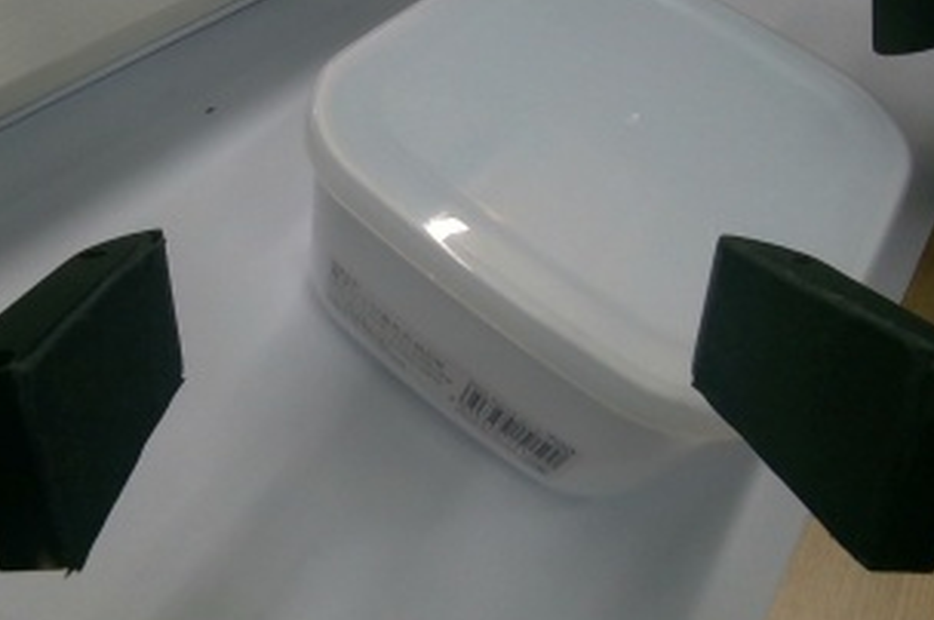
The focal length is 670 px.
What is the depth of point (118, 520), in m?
0.143
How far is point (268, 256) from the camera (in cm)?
18.9
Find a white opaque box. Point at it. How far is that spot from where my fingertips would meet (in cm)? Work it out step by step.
Where the fingertips would meet: pixel (452, 297), depth ≈ 11.2 cm
White opaque box: pixel (517, 265), depth ≈ 11.3 cm
Ahead = object depth - fingertip depth = 11.3 - 11.2 = 0.1 cm
Right of the fingertips ≈ 1.1 cm
Down from the fingertips ≈ -0.5 cm
Straight-line distance = √(ahead² + right² + down²) = √(0.1² + 1.1² + (-0.5)²) = 1.2 cm
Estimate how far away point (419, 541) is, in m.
0.152
